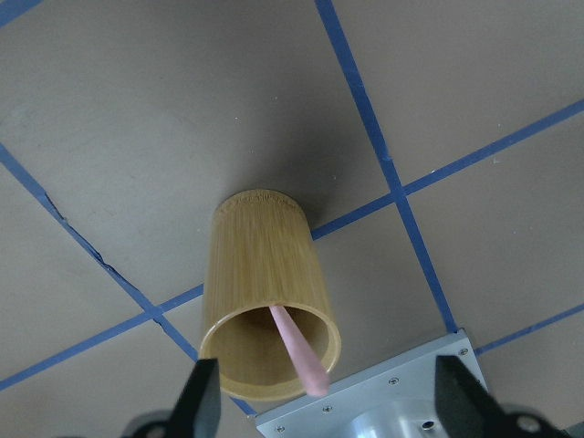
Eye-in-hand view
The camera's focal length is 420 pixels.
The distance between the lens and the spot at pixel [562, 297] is 43.3 centimetres.
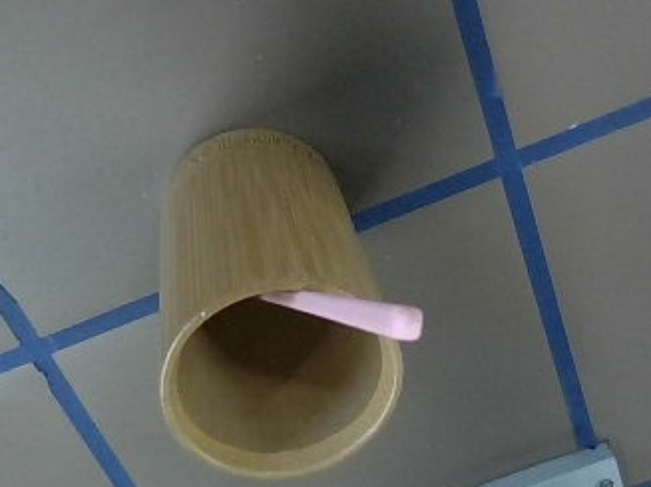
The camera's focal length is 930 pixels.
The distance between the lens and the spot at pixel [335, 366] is 35.7 centimetres.
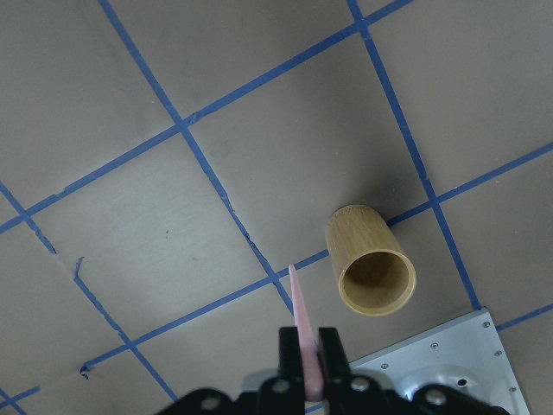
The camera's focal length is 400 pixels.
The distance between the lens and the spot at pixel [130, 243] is 53.8 centimetres.
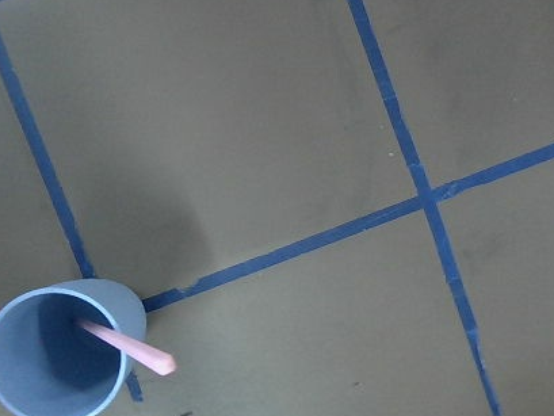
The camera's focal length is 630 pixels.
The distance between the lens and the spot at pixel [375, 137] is 44.4 centimetres.
